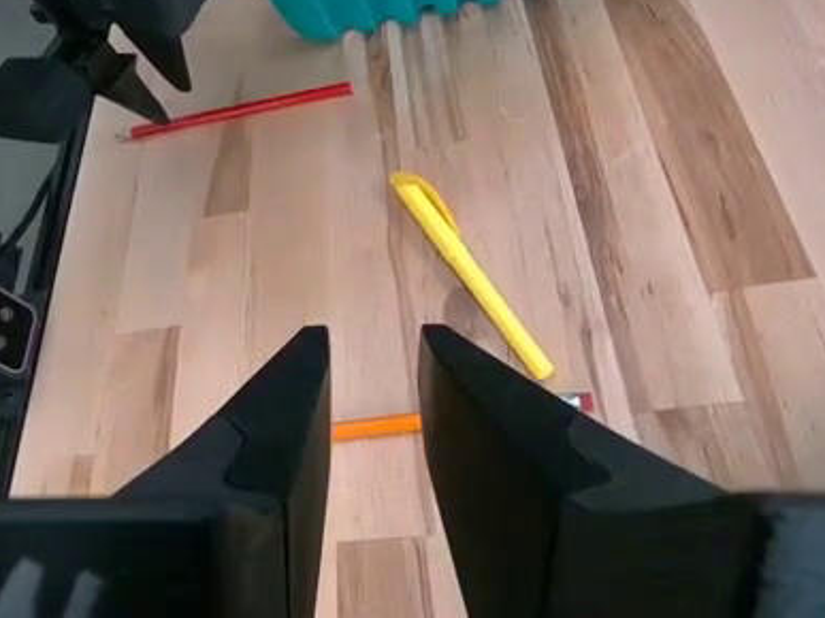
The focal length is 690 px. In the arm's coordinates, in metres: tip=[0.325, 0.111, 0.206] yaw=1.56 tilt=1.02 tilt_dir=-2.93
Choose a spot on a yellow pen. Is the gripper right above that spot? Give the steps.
Yellow pen: at (467, 273)
Spot straight below the gripper: (524, 579)
Offset right in the image ≈ -0.002 m
Offset up in the image ≈ 0.135 m
Image right, in the arm's axes = (cos(yaw), sin(yaw)) = (cos(1.56), sin(1.56)) = (0.011, 1.000)
Image up, in the arm's axes = (-sin(yaw), cos(yaw)) = (-1.000, 0.011)
Move = offset right · image right + offset up · image up = -0.002 · (0.011, 1.000) + 0.135 · (-1.000, 0.011) = (-0.135, -0.001) m
New position = tip + move = (0.325, 0.111) + (-0.135, -0.001) = (0.190, 0.110) m
Distance to move = √((-0.135)² + (-0.001)²) = 0.135 m
Lined up (within 0.02 m)? 0.135 ≥ 0.02, so no
